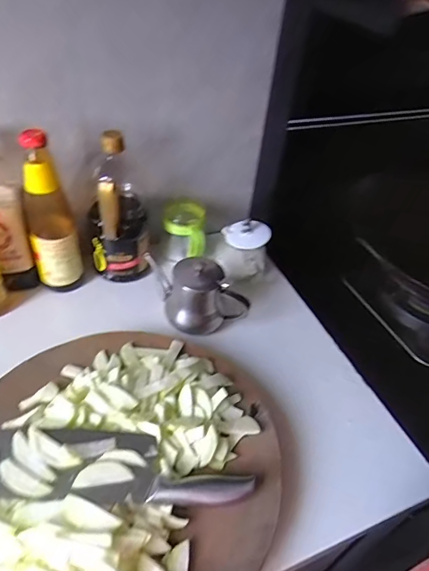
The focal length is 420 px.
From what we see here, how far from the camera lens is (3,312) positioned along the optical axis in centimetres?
71.0

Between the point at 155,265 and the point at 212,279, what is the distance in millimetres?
105

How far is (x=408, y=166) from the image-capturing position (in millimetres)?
931

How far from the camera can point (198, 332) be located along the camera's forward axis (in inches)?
27.41

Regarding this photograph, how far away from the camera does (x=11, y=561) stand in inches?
15.76

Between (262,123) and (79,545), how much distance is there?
697mm

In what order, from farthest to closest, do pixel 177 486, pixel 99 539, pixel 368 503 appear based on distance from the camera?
pixel 368 503 → pixel 177 486 → pixel 99 539

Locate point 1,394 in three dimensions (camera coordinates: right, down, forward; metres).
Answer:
(-0.275, 0.140, 0.546)

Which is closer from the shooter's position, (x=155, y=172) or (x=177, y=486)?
(x=177, y=486)

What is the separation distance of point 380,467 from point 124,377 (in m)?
0.387

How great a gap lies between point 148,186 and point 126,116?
0.485 feet

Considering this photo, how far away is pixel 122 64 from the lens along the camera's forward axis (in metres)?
0.625

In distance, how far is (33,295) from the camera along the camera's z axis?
741 mm

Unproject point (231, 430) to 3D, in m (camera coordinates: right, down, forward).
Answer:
(0.022, 0.180, 0.526)

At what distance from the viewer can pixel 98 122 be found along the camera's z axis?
0.688 meters

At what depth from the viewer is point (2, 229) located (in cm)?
65.0

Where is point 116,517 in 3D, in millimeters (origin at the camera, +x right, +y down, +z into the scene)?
(-95, 227, 412)

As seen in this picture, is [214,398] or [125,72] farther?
[125,72]

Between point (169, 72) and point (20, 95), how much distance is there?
22.1 centimetres

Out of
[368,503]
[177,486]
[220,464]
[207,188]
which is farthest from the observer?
[207,188]

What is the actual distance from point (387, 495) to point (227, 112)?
0.636 m

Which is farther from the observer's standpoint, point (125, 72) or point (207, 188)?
point (207, 188)

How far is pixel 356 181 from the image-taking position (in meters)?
0.916
